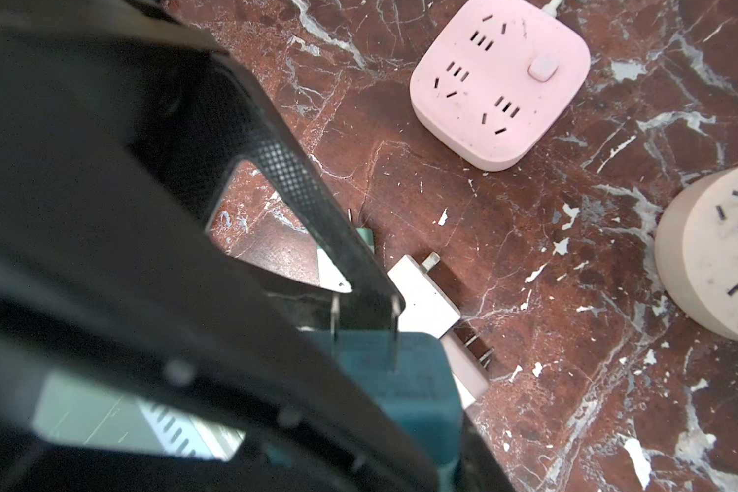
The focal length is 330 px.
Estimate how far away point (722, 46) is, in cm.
21.9
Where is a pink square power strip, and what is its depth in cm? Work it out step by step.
Location: (500, 73)
Opposite edges: (439, 35), (554, 121)
Size in pixels = √((554 - 439)² + (121 - 35)²) = 144 px
Real size ≈ 9.8 cm
Depth = focal length × real size / size in pixels = 330 × 9.8 / 144 = 22.5 cm
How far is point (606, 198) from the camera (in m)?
0.23
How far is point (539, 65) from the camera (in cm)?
21.7
